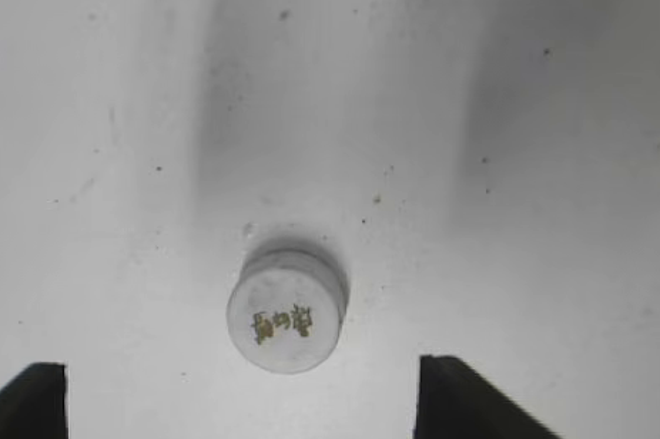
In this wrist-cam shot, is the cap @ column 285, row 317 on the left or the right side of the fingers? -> Right!
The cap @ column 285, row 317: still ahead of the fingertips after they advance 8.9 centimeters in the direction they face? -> no
